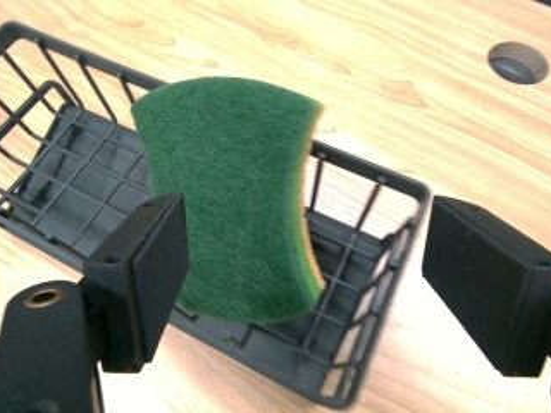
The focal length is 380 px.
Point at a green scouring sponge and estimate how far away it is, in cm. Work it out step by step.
Pixel: (226, 126)
Endpoints: (225, 77), (230, 318)
Apparent span = sqrt((230 - 225)^2 + (318 - 77)^2) = 241 px
Physical span: about 9.7 cm
Depth = focal length * physical span / apparent span = 380 * 9.7 / 241 = 15.3 cm
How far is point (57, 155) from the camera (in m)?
0.240
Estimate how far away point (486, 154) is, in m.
0.279
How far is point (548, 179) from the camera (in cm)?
26.9
